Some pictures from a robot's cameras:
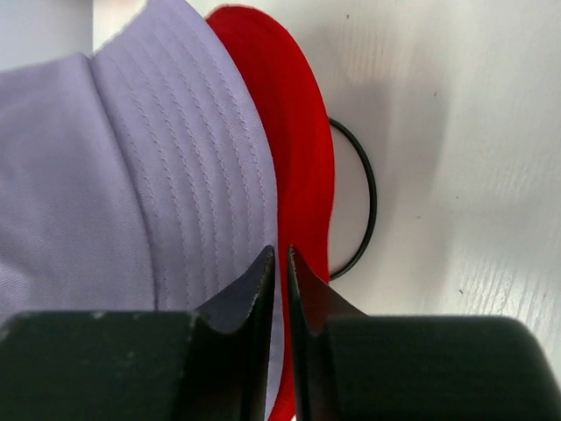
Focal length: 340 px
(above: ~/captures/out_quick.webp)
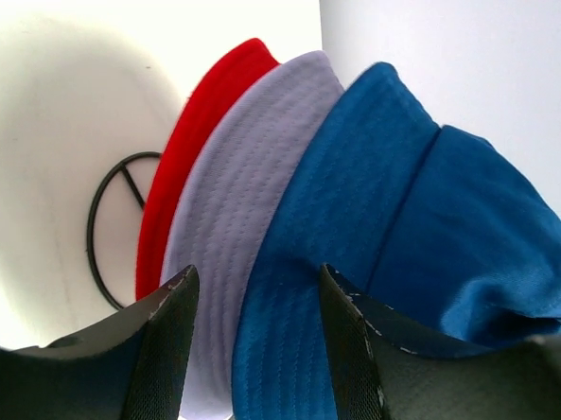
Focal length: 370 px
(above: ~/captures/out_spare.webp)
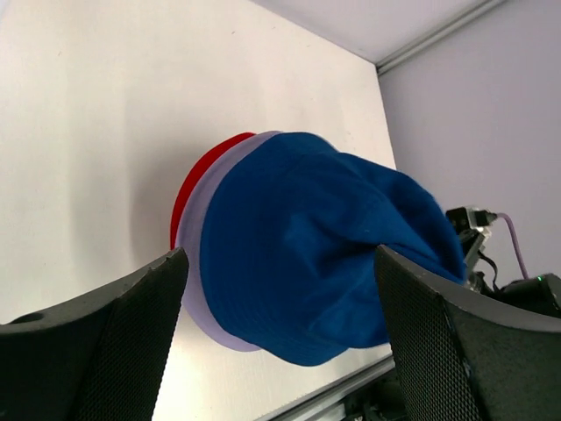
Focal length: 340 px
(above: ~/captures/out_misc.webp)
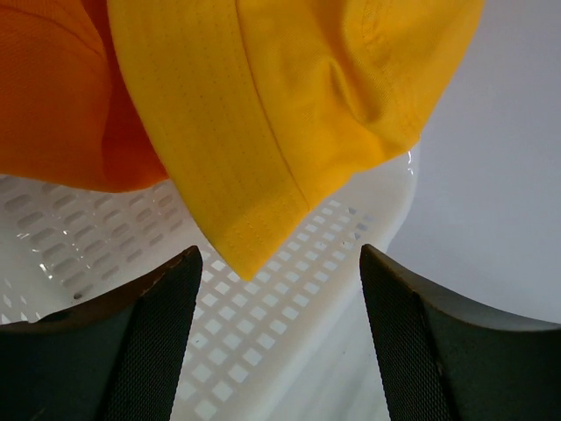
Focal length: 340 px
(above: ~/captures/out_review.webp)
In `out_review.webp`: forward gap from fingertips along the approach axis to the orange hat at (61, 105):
0.4 in.
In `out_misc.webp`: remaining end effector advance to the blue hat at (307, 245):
2.7 in.
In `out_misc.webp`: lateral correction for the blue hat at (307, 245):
Right.
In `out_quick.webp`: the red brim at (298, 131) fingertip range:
2.2 in.
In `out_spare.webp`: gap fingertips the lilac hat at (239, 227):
0.9 in.
